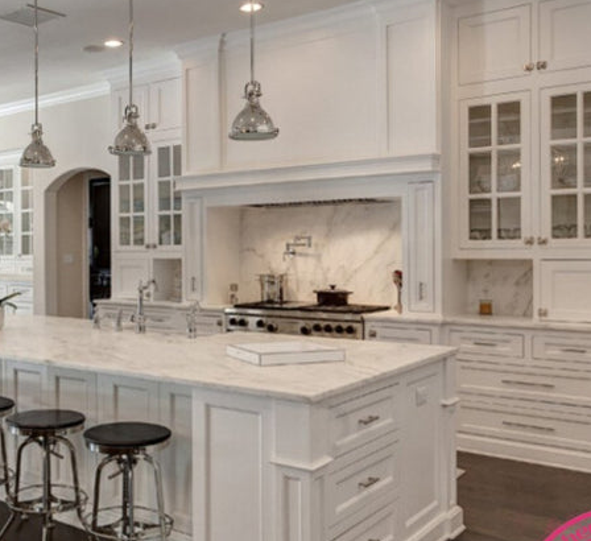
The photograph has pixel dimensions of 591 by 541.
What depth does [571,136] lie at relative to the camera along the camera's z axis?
4408 millimetres

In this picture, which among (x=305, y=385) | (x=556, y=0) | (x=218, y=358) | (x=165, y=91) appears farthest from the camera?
(x=165, y=91)

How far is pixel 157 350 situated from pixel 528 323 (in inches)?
93.7

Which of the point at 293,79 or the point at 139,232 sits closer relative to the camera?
the point at 293,79

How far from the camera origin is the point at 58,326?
14.8ft

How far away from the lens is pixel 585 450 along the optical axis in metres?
4.25

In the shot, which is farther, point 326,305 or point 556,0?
point 326,305

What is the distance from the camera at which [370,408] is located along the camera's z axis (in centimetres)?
276

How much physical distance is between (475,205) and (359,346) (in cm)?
185

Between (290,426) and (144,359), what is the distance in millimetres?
987

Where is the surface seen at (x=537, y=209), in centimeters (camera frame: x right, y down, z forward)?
(158, -40, 452)

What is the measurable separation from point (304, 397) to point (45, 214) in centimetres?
643

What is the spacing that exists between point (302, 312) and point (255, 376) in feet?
8.24

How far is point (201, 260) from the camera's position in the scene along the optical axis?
19.8 feet

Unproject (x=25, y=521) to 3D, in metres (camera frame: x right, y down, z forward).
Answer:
(-1.39, 1.30, 3.63)

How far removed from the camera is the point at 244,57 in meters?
5.82

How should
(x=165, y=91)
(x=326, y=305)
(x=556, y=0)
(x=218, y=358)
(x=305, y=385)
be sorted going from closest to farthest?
(x=305, y=385), (x=218, y=358), (x=556, y=0), (x=326, y=305), (x=165, y=91)

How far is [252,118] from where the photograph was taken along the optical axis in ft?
10.9

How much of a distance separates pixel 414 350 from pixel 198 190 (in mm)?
3179

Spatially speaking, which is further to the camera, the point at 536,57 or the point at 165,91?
the point at 165,91

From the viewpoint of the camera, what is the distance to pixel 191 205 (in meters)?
6.09

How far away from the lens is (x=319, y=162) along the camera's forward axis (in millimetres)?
5246

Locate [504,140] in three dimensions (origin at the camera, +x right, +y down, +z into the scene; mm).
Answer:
(1411, -875, 4684)
